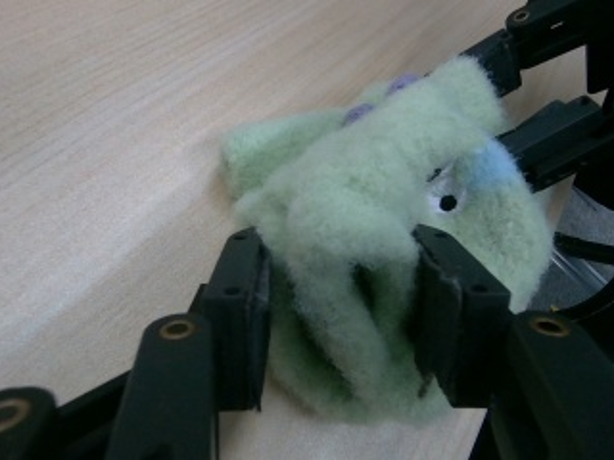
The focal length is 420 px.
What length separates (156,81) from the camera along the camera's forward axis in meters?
0.123

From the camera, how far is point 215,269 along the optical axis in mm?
77

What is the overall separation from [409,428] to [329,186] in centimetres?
7.8

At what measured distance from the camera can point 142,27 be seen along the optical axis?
0.127m

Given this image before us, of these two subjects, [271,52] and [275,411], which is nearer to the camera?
[275,411]

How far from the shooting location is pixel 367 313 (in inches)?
3.49

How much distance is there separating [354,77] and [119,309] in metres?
0.117

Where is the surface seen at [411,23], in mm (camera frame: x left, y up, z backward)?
(-47, 93, -187)

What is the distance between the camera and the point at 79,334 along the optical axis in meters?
0.093

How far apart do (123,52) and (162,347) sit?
0.321 ft

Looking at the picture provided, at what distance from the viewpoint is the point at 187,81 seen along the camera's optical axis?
127mm

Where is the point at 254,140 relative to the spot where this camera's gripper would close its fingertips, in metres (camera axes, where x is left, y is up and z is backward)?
(0.024, 0.033, -0.005)

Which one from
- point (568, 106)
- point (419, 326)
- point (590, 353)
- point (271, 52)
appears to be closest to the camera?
point (590, 353)

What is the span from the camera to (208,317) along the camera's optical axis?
0.222 feet

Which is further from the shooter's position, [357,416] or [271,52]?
[271,52]

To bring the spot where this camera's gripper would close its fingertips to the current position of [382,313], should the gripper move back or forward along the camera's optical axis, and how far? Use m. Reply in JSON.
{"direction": "back", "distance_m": 0.024}

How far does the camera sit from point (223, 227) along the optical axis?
0.378 feet

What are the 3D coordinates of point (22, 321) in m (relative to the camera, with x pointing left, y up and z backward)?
(0.062, -0.020, -0.089)

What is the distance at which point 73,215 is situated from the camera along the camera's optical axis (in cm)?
10.1

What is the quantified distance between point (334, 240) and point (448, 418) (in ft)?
0.250

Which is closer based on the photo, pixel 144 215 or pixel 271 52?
pixel 144 215

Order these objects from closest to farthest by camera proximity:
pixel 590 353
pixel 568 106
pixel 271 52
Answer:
pixel 590 353, pixel 568 106, pixel 271 52

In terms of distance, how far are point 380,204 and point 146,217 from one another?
0.060 metres

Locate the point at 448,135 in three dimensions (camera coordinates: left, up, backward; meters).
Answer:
(-0.038, 0.026, -0.113)

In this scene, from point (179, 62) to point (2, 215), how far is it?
2.63 inches

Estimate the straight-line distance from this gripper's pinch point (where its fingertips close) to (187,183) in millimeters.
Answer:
47

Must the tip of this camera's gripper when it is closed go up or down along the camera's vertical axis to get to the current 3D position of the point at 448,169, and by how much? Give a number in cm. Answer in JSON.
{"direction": "up", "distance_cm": 2.3}
